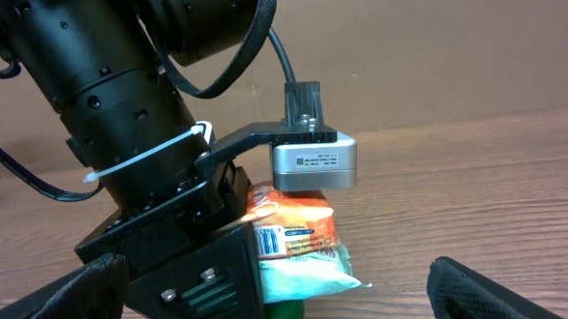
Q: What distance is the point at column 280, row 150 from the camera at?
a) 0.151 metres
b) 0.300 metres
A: a) 0.151 metres
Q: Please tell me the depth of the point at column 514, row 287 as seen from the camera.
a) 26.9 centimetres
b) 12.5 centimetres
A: a) 26.9 centimetres
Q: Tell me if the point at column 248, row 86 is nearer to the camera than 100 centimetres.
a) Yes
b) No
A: a) Yes
